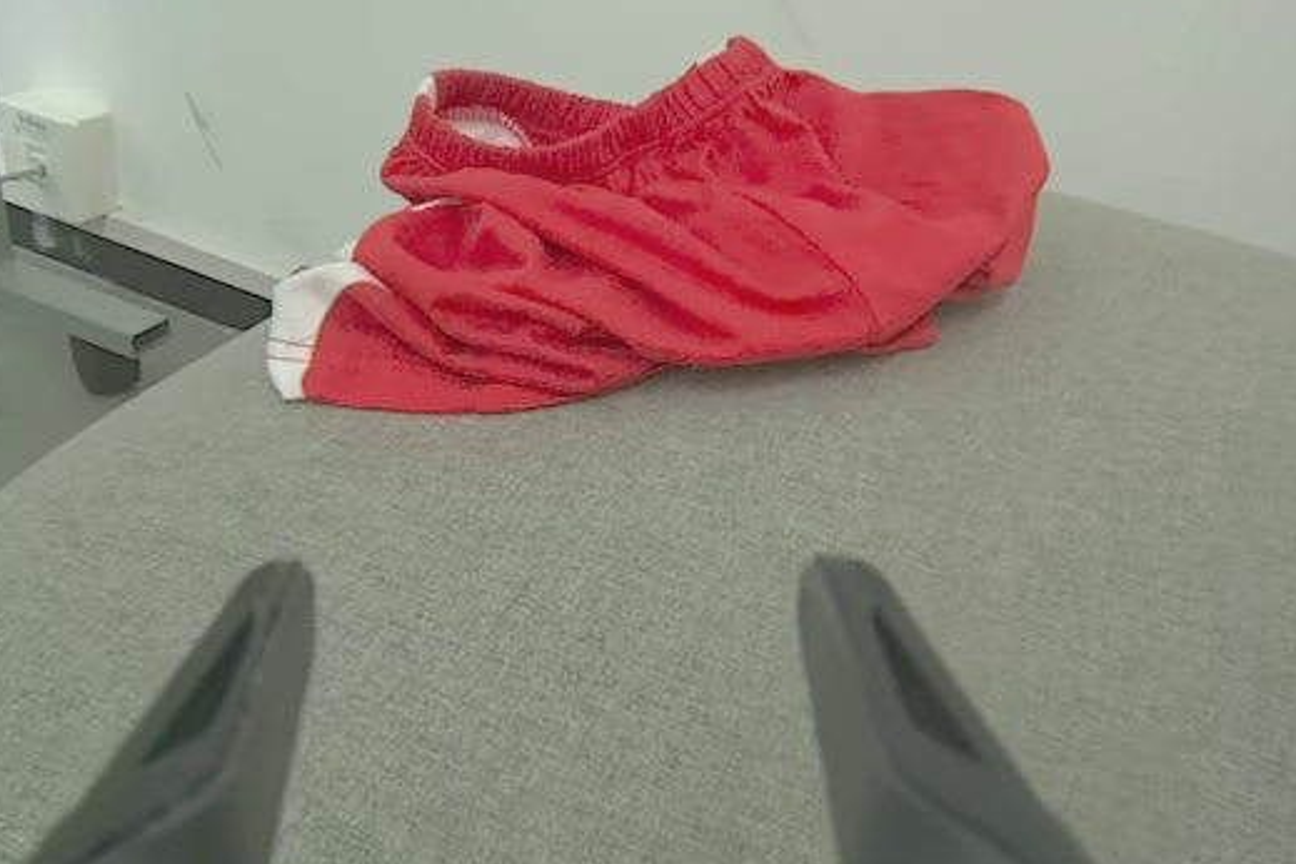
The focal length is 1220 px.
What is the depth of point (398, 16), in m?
0.847
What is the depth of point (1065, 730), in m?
0.259
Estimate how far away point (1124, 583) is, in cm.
29.3
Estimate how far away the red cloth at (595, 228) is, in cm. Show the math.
Actual size ≈ 22.4 cm
Endpoints: (348, 255), (1041, 180)
Size in the image = sqrt((1041 - 348)^2 + (255 - 180)^2) = 697 px
Depth = focal length * actual size / size in the image = 1220 * 22.4 / 697 = 39.2 cm
